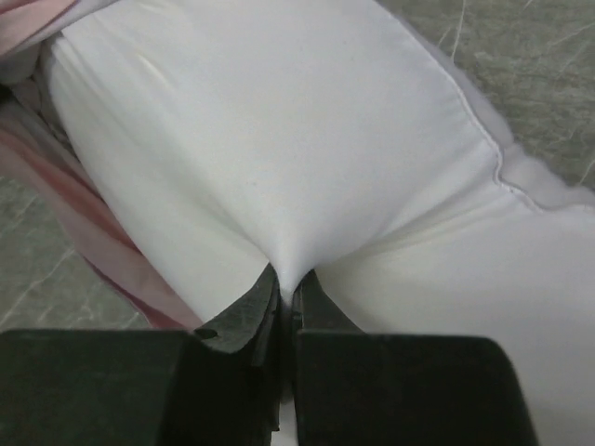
> Checking: how far is pixel (260, 303) from my camera right now (metres)? Digits only.
0.095
> Locate the white cover and estimate the distance from the camera (metres). Don't guess: give 'NOT_FOUND' if it isn't shown.
(289, 269), 0.123m
